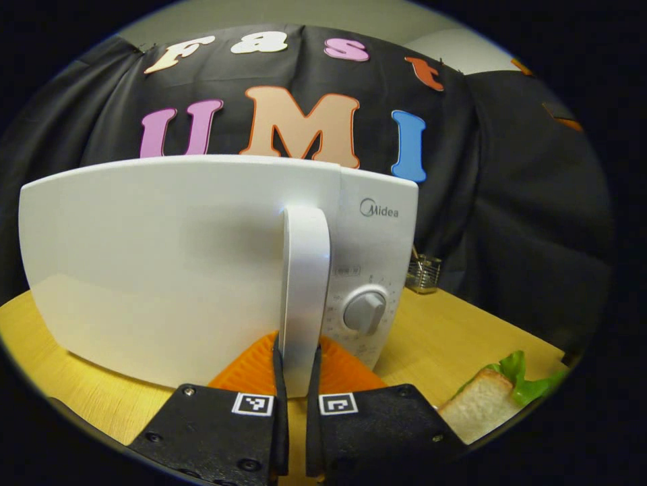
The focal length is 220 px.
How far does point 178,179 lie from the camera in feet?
0.317

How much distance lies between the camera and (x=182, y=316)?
0.374 feet

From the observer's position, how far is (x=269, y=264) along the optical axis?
12.3cm

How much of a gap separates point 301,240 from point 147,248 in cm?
9.7

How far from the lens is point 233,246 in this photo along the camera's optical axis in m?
0.115

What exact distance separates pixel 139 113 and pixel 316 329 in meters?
0.908

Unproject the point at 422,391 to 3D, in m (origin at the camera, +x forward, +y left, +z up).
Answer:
(0.182, -0.131, -0.200)

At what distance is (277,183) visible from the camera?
11.5 cm

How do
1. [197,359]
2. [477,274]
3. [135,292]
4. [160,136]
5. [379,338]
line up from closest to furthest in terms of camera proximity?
[135,292], [197,359], [379,338], [160,136], [477,274]

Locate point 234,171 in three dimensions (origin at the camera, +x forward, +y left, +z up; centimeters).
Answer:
(10.6, 4.8, 4.6)

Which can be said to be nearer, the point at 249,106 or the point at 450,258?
the point at 249,106

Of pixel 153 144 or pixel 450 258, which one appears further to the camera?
pixel 450 258

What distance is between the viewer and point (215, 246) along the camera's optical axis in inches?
4.42

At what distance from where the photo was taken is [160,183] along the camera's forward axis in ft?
0.308

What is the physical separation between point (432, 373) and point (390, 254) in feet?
0.741

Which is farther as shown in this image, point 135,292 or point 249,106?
point 249,106

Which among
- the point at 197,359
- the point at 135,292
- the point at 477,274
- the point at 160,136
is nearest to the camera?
the point at 135,292

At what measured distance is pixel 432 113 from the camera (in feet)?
2.034

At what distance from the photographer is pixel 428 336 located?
0.318 m

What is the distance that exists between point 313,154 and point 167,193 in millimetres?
526

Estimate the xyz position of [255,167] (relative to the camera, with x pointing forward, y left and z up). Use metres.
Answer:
(0.109, 0.037, 0.048)

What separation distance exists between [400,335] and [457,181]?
691 mm

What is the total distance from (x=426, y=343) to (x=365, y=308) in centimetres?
24.9
